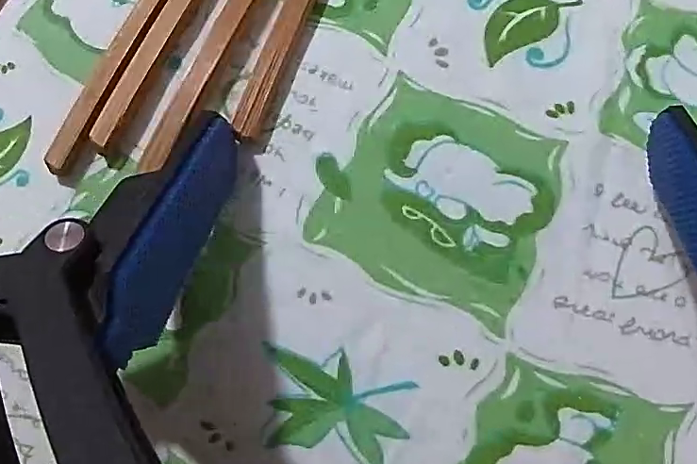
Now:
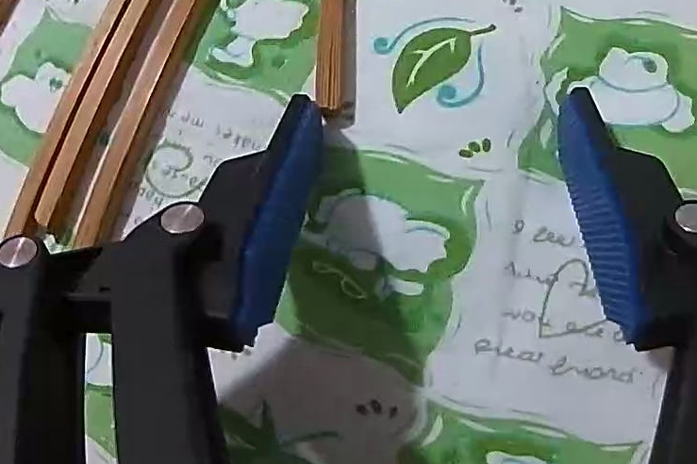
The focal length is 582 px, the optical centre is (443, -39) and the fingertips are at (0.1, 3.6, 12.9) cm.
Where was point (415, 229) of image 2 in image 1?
[504, 182]
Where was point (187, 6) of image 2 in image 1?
out of view
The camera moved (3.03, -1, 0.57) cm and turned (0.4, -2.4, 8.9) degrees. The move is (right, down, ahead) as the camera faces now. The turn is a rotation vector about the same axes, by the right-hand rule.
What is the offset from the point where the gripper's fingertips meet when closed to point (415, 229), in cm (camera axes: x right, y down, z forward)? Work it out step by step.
Same point in image 1: (504, 182)
Lens distortion: noticeable, but triangulation still works here
Without the rotation = (504, 182) rotated by (-0.4, 2.4, -8.9) degrees = (563, 174)
Parallax in x = 563 - 415 = 148 px
Pixels from centre = 563 - 443 = 120 px
Depth = (focal length * move right - pixels from centre * move ahead) / parallax = (582 * 3.03 - 120 * 0.57) / 148 = (1763.46 - 68.4) / 148 = 1695.06 / 148 = 11.5 cm
Right of the camera ~ -0.6 cm
Down from the camera ~ 5.8 cm
Offset = (right, down, depth) - fingertips = (-0.6, 5.8, 11.5) - (0.1, 3.6, 12.9) = (-0.7, 2.2, -1.4) cm
Between the fingers? maybe
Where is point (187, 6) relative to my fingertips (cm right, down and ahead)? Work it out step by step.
Same point in image 1: out of view, so can't triangulate
Estimated depth ~ 14.3 cm
Right of the camera ~ -6.8 cm
Down from the camera ~ 1.2 cm
Offset = (right, down, depth) - fingertips = (-6.8, 1.2, 14.3) - (0.1, 3.6, 12.9) = (-6.9, -2.4, 1.4) cm
Between the fingers? no
